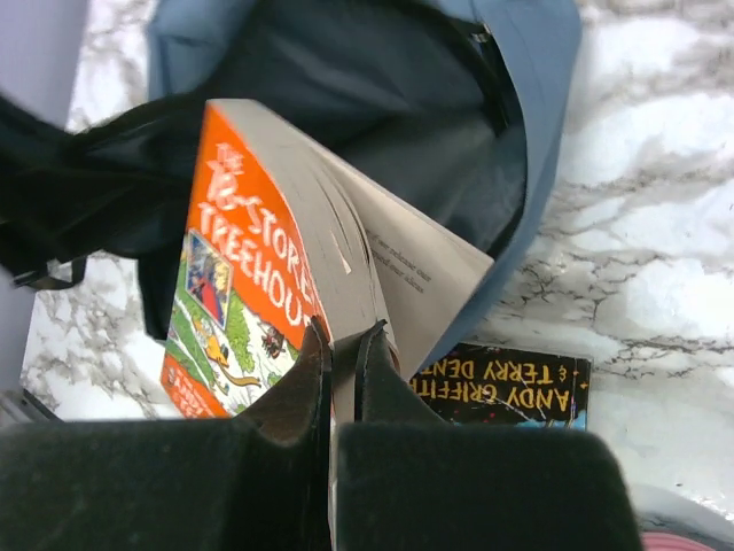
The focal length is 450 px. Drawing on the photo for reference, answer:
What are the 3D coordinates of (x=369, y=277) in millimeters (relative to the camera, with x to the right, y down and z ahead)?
(0, 0, 150)

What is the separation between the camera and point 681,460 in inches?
9.44

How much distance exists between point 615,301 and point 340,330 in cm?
19.9

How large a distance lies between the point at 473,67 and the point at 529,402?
207 mm

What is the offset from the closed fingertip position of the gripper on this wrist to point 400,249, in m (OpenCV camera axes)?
(0.017, -0.030, 0.012)

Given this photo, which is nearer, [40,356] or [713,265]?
[713,265]

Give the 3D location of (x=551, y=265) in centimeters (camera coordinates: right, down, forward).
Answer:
(11.3, -0.8, 28.0)

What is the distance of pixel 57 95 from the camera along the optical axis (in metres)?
0.600

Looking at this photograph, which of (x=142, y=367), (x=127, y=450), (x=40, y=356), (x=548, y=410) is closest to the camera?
(x=127, y=450)

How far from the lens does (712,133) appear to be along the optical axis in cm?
24.1

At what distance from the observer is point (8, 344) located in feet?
2.082

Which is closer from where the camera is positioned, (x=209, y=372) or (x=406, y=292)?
(x=406, y=292)

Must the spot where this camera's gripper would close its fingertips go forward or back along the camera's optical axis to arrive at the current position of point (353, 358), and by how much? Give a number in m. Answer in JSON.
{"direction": "back", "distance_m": 0.035}

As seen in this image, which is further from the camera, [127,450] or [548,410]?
[548,410]

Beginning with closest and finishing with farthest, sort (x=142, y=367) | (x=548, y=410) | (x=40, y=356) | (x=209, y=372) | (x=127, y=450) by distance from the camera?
1. (x=127, y=450)
2. (x=209, y=372)
3. (x=548, y=410)
4. (x=142, y=367)
5. (x=40, y=356)

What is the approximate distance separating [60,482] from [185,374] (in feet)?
0.788

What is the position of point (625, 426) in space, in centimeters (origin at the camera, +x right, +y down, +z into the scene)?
(14.6, 8.5, 25.4)

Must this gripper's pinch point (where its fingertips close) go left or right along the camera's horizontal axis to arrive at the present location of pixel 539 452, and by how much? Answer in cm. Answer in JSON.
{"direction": "right", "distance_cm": 1.8}

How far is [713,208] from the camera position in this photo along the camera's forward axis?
23.9 cm

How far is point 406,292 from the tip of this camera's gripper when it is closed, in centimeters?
2.7

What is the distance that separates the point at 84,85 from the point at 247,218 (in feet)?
1.884

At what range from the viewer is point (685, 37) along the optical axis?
0.250m

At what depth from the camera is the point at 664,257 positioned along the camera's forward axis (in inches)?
9.82

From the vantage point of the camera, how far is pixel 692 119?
0.809 ft

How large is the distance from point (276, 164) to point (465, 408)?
0.196 meters

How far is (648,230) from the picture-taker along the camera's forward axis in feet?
0.834

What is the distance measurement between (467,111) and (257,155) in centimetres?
16.9
